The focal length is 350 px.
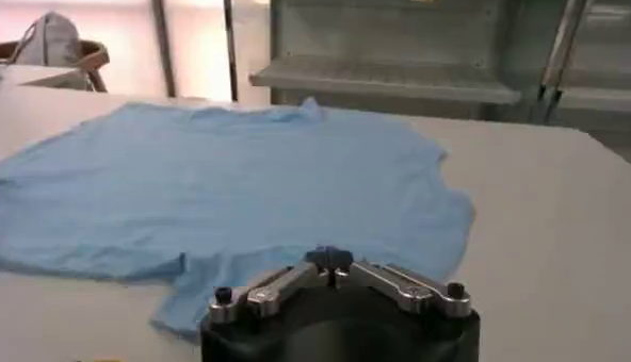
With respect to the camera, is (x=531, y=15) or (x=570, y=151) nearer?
(x=570, y=151)

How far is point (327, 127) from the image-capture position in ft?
1.981

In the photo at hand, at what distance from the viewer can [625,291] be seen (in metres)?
0.277

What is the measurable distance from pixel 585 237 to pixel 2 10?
2.842 m

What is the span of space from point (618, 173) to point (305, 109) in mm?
492

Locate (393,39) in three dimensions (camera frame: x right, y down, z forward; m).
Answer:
(0.321, -0.579, 1.444)

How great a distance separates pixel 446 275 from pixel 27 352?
0.982 ft

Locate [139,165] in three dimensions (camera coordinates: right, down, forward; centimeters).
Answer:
(-22.9, -2.0, 45.9)

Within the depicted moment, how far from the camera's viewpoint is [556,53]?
94.8cm

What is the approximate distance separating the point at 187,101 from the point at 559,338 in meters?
0.711

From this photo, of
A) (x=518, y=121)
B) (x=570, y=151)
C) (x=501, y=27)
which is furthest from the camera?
(x=501, y=27)

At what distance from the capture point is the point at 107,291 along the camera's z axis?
0.268 m

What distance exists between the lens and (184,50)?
189.4cm

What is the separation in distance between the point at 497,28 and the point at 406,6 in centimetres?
35.6

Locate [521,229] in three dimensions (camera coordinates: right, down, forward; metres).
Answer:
(0.207, 0.049, 0.349)

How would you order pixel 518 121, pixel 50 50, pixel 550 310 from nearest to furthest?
pixel 550 310 < pixel 518 121 < pixel 50 50

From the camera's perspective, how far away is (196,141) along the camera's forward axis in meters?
0.539

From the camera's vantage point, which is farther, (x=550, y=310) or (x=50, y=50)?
(x=50, y=50)

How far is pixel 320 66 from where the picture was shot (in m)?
1.392

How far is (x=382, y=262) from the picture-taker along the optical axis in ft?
0.987

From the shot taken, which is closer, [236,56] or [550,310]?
[550,310]

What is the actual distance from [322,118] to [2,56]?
6.074ft

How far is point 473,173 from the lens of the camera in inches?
18.14
